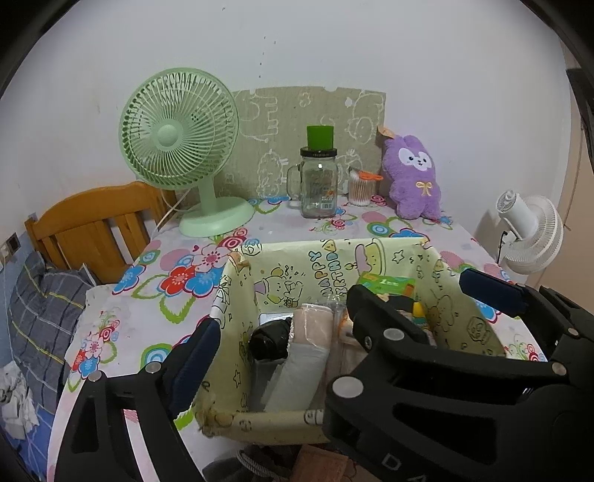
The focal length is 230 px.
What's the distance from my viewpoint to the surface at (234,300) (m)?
0.17 meters
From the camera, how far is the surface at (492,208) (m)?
0.60 meters
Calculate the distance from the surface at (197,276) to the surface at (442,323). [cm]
32 centimeters
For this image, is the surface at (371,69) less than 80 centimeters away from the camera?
yes
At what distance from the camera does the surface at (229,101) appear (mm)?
276 millimeters
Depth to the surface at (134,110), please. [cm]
23 centimeters
